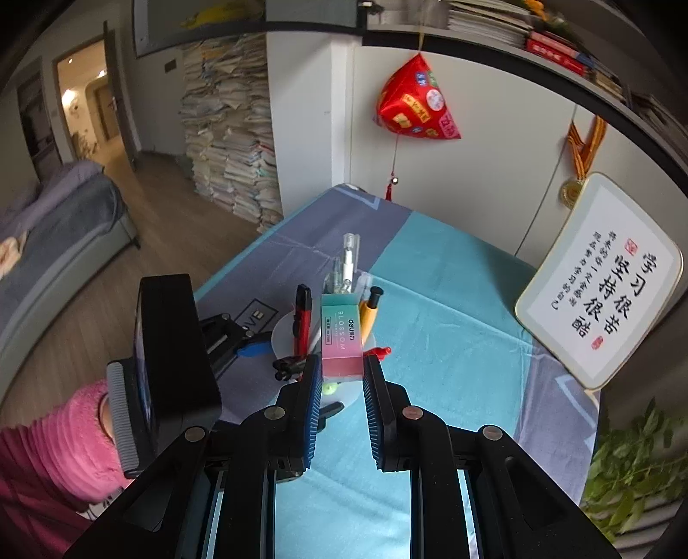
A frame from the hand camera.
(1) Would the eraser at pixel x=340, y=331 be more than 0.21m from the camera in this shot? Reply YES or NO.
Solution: NO
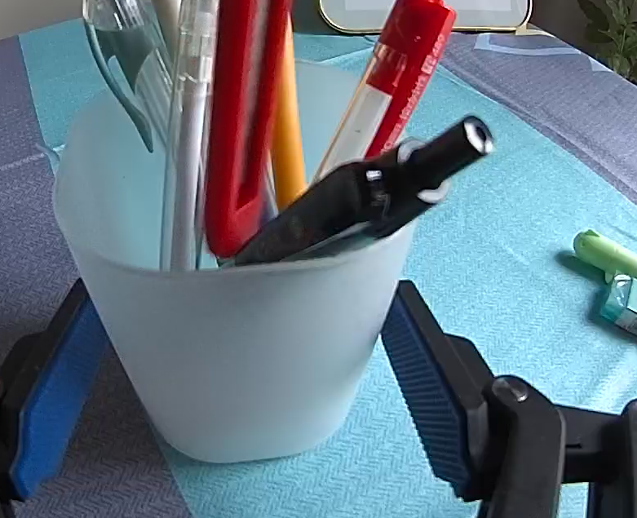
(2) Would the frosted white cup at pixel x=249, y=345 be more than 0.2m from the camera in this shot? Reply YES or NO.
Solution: NO
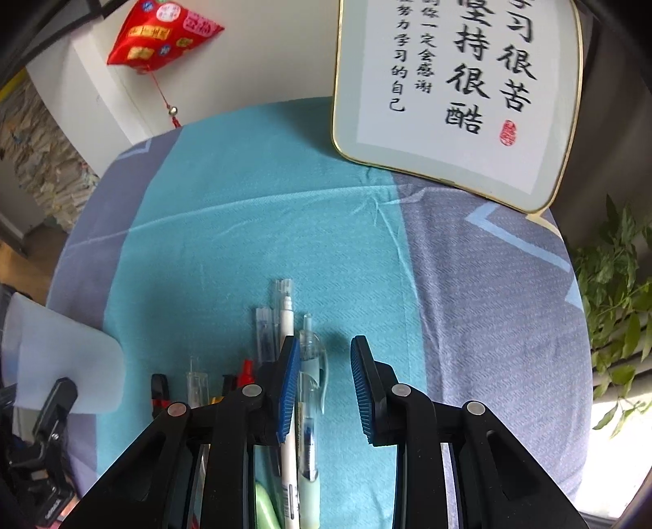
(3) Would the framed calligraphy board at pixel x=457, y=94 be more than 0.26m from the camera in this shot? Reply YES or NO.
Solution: NO
